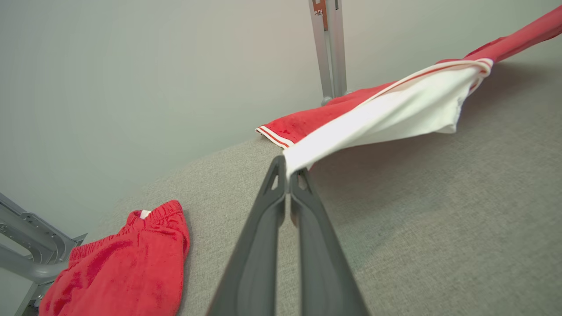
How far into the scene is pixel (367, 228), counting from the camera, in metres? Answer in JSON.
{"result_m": 0.180}
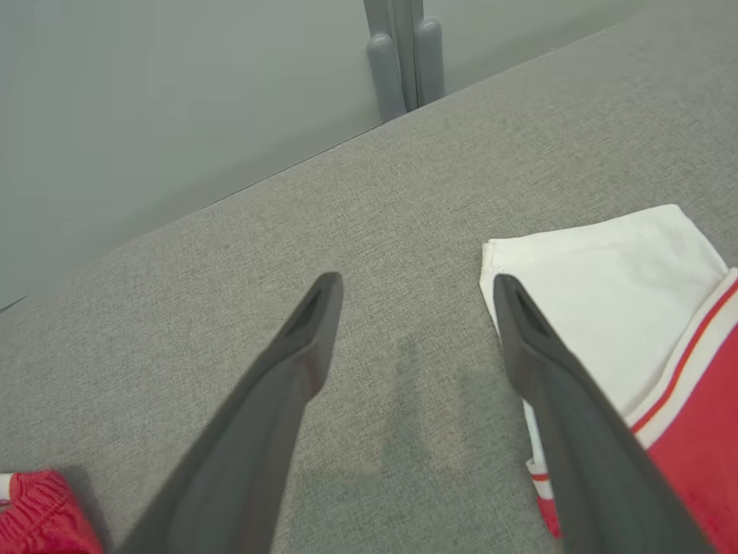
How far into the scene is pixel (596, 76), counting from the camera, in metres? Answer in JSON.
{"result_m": 0.271}
